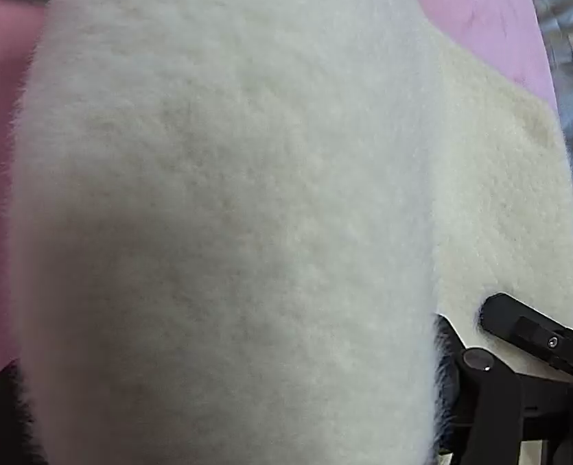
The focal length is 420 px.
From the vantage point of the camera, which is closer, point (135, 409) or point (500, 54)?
point (135, 409)

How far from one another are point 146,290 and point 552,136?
265 millimetres

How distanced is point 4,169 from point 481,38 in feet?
2.210

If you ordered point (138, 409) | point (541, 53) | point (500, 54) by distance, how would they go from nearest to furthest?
point (138, 409) → point (500, 54) → point (541, 53)

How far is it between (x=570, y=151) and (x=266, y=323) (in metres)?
1.447

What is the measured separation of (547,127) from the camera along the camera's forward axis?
0.230 metres

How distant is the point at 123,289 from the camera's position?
0.201 feet

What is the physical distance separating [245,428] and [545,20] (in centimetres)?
162.0

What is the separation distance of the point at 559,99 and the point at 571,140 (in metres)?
0.137

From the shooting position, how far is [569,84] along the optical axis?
1.097m

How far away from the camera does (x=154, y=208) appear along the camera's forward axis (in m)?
0.063

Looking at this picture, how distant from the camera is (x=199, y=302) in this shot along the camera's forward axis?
62mm

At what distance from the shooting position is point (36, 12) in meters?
0.226

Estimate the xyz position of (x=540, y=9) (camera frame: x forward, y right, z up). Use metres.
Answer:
(1.174, 0.942, 0.748)

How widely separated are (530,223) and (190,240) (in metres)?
0.202

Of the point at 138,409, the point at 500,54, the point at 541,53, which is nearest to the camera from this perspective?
the point at 138,409

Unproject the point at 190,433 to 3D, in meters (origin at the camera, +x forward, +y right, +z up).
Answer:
(0.059, -0.014, -0.031)

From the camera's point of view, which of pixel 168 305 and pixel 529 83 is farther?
pixel 529 83

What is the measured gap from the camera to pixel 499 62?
61.6cm

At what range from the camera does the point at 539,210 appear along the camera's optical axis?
0.208 metres

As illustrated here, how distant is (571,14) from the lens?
1.082m

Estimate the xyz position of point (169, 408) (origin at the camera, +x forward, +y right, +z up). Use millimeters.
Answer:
(59, -17, -27)
